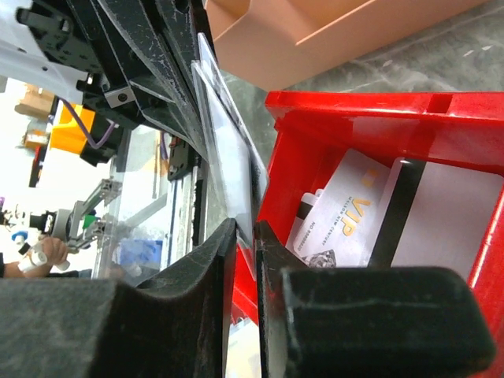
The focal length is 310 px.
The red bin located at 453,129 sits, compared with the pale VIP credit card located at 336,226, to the right in the photo.
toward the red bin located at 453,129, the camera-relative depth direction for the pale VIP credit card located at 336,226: closer
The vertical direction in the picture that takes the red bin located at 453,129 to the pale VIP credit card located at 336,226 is down.
